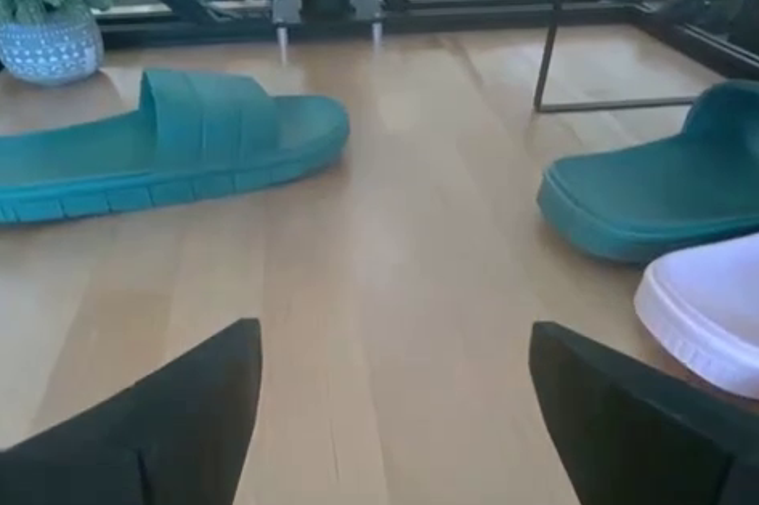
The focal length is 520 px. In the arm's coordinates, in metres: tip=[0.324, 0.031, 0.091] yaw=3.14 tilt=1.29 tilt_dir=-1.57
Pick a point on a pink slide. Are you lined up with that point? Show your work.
Pink slide: pixel (750, 303)
Spot straight below the gripper: below the picture
Error right in the picture: about 0.161 m
Error up in the picture: about 0.094 m
Picture right, in the arm's axes = (cos(yaw), sin(yaw)) = (cos(3.14), sin(3.14)) = (-1.000, 0.002)
Picture up, in the arm's axes = (-sin(yaw), cos(yaw)) = (-0.002, -1.000)
Move = error right * picture right + error up * picture up = 0.161 * (-1.000, 0.002) + 0.094 * (-0.002, -1.000) = (-0.161, -0.094) m
Target = tip + move = (0.324, 0.031) + (-0.161, -0.094) = (0.163, -0.063) m
Length of the move = sqrt((-0.161)^2 + (-0.094)^2) = 0.186 m
Lined up (within 0.02 m)? 0.186 >= 0.02, so no
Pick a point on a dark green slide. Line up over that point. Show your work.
Dark green slide: pixel (215, 140)
Spot straight below the gripper: below the picture
Error right in the picture: about -0.097 m
Error up in the picture: about 0.229 m
Picture right, in the arm's axes = (cos(yaw), sin(yaw)) = (cos(3.14), sin(3.14)) = (-1.000, 0.002)
Picture up, in the arm's axes = (-sin(yaw), cos(yaw)) = (-0.002, -1.000)
Move = error right * picture right + error up * picture up = -0.097 * (-1.000, 0.002) + 0.229 * (-0.002, -1.000) = (0.097, -0.229) m
Target = tip + move = (0.324, 0.031) + (0.097, -0.229) = (0.421, -0.198) m
Length of the move = sqrt(0.097^2 + (-0.229)^2) = 0.249 m
Lined up to begin with (within 0.02 m)? 0.249 >= 0.02, so no
